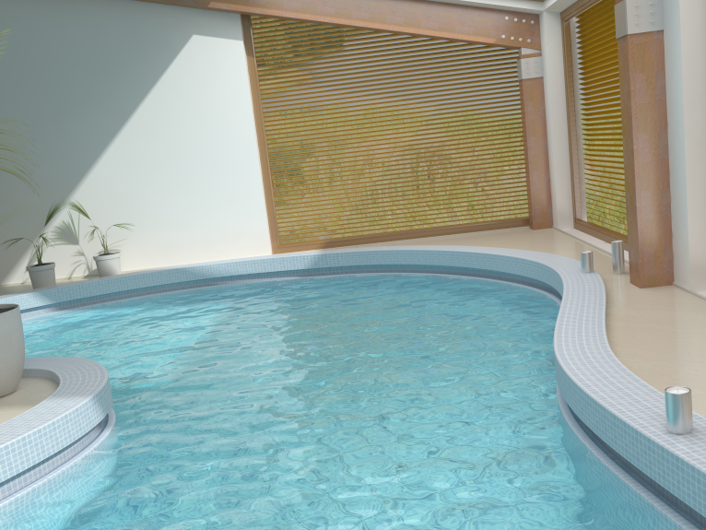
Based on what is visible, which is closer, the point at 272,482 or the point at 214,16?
the point at 272,482

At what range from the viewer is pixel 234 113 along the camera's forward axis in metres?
12.5

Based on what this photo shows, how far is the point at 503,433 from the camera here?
4.93 meters

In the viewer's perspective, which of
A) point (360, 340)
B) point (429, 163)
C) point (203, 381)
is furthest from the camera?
point (429, 163)

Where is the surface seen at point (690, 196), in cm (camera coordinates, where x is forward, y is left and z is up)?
(687, -279, 56)

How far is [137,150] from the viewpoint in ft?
41.3

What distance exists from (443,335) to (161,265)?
6588 millimetres

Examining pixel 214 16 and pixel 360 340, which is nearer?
pixel 360 340

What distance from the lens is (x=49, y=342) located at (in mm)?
9293

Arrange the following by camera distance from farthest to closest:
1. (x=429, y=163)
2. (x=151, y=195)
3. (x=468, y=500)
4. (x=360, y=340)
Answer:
(x=429, y=163) → (x=151, y=195) → (x=360, y=340) → (x=468, y=500)

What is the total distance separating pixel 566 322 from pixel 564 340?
54cm

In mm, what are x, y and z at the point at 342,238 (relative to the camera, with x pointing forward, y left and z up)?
(13226, 174, 429)

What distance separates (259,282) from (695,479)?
29.6 feet

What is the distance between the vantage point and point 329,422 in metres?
5.48

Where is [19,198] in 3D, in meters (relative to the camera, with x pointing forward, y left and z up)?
(12.75, 5.23, 1.04)

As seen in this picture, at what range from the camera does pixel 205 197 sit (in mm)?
12674

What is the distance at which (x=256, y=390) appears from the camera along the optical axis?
643cm

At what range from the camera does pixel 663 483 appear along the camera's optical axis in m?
3.70

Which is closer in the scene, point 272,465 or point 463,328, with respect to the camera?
point 272,465

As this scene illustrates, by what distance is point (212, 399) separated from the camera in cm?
631

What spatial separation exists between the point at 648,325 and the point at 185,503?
3610 millimetres

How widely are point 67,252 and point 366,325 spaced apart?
6.57 metres

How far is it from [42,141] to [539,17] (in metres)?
7.65
